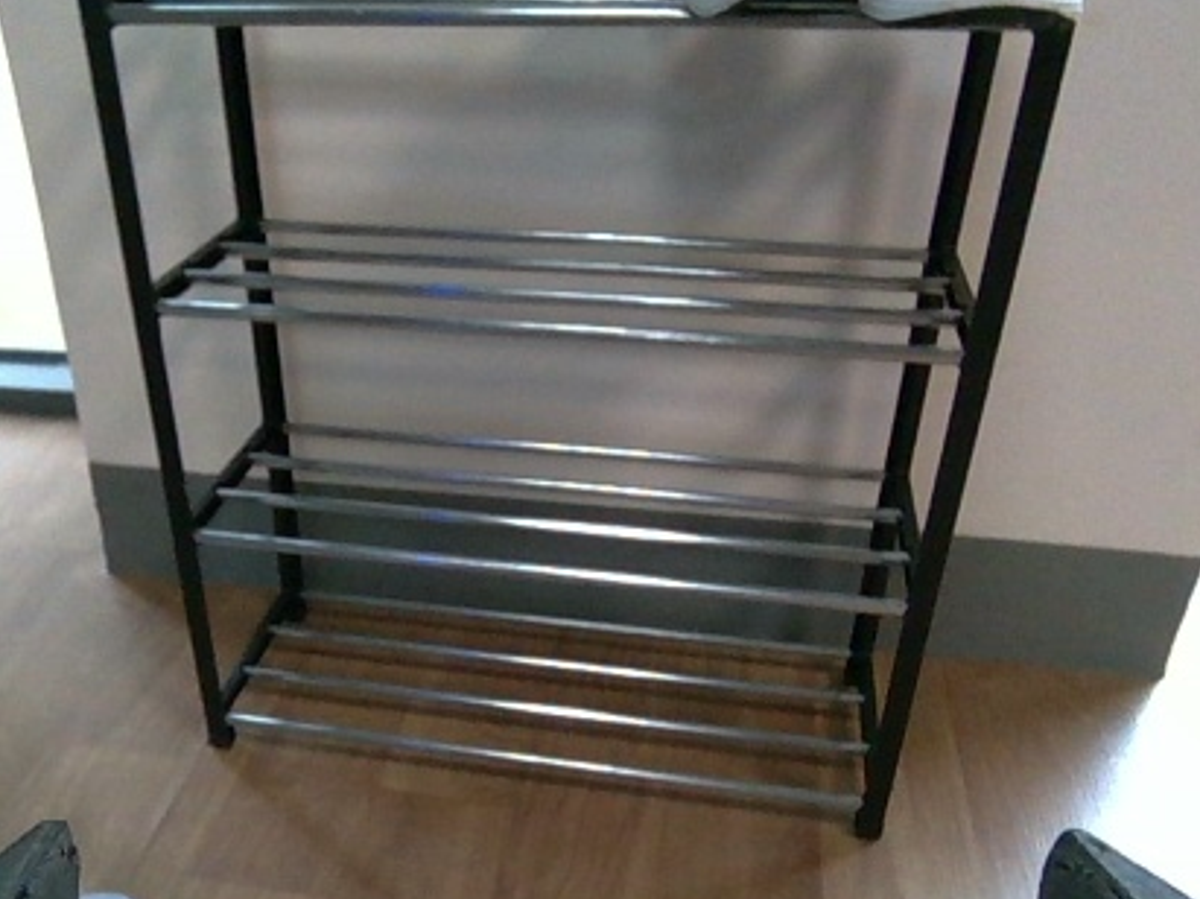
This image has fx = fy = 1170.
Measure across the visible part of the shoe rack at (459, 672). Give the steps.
Physical size: about 48.9 cm
Edge pixels: (133, 304), (976, 432)
Size in the image = sqrt((976 - 133)^2 + (432 - 304)^2) = 853 px
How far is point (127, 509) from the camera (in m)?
1.111
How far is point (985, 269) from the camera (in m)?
0.554
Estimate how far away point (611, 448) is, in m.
0.952
